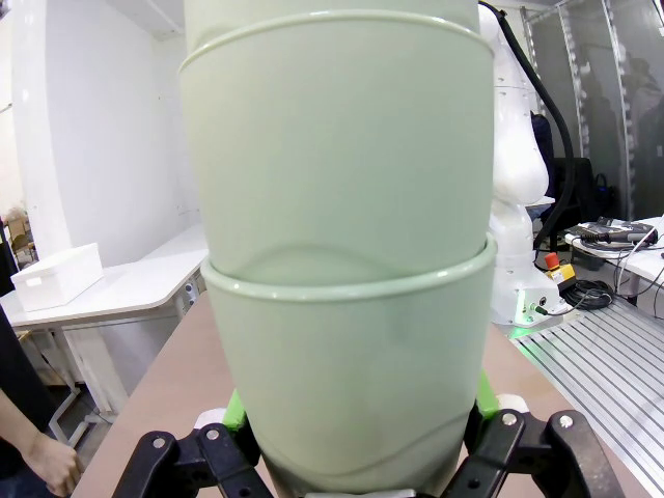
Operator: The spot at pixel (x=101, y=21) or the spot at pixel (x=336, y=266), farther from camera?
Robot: spot at pixel (x=101, y=21)
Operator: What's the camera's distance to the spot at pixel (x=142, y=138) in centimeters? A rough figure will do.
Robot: 260
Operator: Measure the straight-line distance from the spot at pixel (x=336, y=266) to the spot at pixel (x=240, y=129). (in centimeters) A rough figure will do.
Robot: 3
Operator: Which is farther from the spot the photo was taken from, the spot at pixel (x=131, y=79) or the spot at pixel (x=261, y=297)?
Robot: spot at pixel (x=131, y=79)
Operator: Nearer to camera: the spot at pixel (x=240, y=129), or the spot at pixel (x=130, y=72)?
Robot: spot at pixel (x=240, y=129)
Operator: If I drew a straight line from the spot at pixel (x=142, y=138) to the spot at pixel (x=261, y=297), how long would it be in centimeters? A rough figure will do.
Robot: 309
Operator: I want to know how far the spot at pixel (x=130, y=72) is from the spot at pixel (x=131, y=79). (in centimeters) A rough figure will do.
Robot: 6
